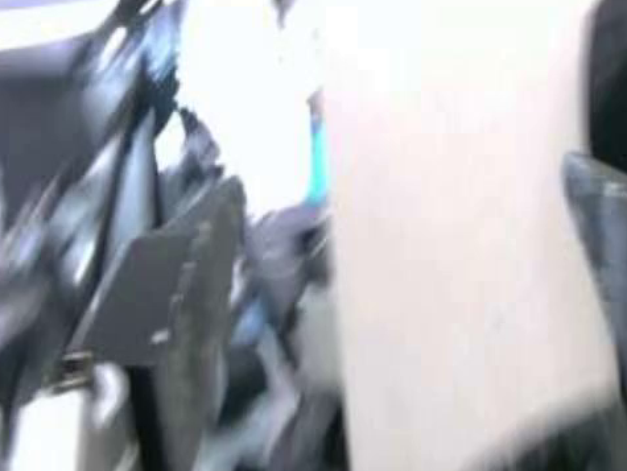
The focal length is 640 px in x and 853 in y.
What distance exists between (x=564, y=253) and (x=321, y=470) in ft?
1.581

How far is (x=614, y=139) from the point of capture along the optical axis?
0.474 m

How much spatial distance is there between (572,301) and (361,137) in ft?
1.050

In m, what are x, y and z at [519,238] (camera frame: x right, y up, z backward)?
(0.194, -0.002, -0.599)

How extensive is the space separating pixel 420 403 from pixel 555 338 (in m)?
0.203

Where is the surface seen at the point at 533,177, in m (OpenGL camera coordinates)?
(0.202, 0.040, -0.578)

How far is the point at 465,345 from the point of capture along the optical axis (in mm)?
674

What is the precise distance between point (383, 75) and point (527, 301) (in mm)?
265

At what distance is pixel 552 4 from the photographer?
21.37 inches

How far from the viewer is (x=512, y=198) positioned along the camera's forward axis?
1.972 feet

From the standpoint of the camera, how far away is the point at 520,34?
0.575m

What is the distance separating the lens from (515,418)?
0.626 meters

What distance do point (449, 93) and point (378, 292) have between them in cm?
21.9

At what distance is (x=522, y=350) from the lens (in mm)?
611

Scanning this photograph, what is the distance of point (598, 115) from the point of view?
0.482 metres

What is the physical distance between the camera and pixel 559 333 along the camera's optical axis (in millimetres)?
573

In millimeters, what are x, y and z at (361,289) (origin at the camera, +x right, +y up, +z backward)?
(61, -50, -820)
